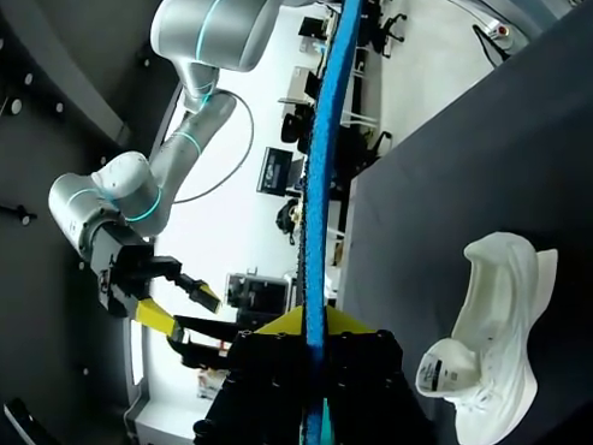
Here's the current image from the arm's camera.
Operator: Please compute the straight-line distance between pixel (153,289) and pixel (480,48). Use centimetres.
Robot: 415 cm
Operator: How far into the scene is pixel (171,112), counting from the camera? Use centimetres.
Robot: 274 cm
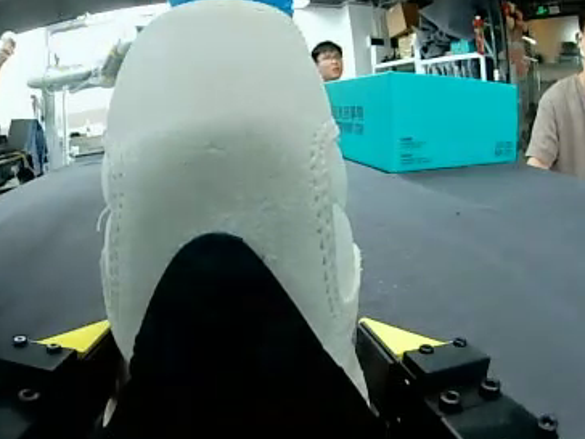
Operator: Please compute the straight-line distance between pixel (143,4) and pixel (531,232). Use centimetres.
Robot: 527 cm
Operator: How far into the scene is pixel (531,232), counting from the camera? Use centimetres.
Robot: 23 cm
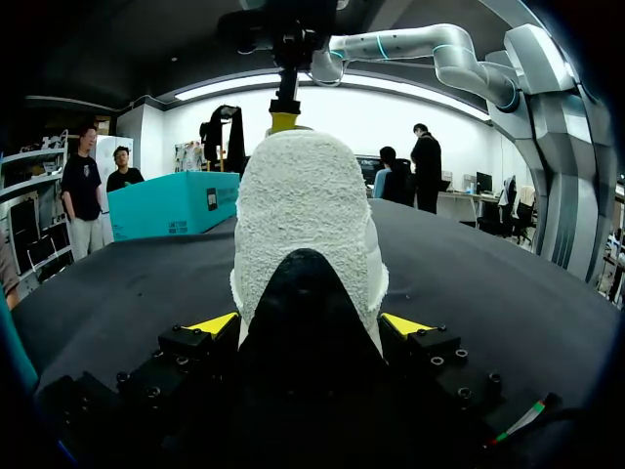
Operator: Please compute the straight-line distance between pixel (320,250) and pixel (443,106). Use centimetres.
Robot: 451 cm
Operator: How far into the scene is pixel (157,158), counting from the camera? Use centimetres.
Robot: 272 cm
